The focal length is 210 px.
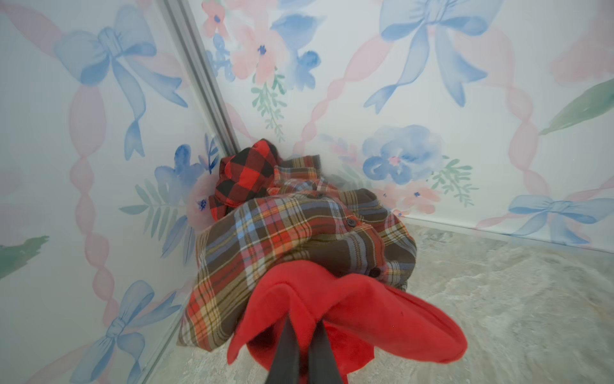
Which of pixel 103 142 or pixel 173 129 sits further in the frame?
pixel 173 129

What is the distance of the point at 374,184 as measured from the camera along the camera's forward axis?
506mm

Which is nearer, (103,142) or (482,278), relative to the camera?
(103,142)

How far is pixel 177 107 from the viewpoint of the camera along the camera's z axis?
0.411 meters

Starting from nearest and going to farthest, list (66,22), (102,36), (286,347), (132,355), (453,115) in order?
(286,347) → (66,22) → (102,36) → (453,115) → (132,355)

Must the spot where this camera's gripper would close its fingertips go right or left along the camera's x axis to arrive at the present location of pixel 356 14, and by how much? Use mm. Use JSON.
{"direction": "right", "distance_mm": 80}

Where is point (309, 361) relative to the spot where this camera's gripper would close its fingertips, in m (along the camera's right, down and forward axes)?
(0.003, -0.003, -0.027)

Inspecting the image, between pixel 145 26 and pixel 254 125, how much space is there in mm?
232

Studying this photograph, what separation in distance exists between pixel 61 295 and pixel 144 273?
0.377ft

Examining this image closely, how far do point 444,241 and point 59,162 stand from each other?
2.135 feet

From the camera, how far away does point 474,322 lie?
36.5 cm

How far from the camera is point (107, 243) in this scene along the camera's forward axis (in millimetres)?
328

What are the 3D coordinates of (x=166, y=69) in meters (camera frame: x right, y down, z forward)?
(-0.241, -0.207, 0.381)

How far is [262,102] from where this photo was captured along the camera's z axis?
0.454 m

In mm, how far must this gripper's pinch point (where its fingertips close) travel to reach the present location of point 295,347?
24

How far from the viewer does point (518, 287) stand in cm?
39.1

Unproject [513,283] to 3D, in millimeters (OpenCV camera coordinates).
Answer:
(390, 151, 397)

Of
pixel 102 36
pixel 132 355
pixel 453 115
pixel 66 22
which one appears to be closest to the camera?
pixel 66 22

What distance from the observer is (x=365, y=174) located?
495 mm

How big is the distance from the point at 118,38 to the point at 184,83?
0.376 ft

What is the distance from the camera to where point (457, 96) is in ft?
1.120

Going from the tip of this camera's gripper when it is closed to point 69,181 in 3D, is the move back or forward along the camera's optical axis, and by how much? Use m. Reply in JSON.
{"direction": "forward", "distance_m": 0.182}

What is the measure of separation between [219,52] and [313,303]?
46.8cm

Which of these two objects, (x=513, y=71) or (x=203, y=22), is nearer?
(x=513, y=71)

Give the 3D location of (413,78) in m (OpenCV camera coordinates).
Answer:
(0.178, -0.175, 0.344)

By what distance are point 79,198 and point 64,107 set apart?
0.107 meters

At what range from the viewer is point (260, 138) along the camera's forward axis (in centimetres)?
52.3
